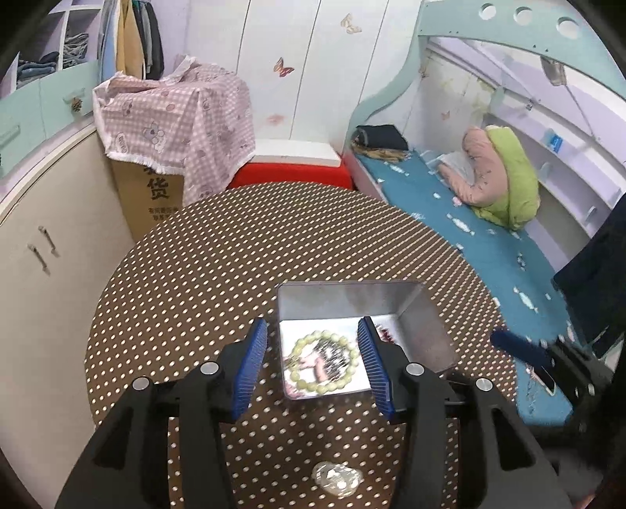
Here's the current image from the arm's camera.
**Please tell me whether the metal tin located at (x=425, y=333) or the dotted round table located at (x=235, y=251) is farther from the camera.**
dotted round table

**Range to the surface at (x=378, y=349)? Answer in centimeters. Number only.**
9

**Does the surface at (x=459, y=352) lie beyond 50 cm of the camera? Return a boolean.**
false

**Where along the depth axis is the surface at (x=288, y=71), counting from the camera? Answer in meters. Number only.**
1.13

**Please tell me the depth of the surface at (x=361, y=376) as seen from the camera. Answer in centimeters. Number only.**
22

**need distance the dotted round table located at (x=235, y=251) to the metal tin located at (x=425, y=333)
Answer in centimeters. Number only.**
25

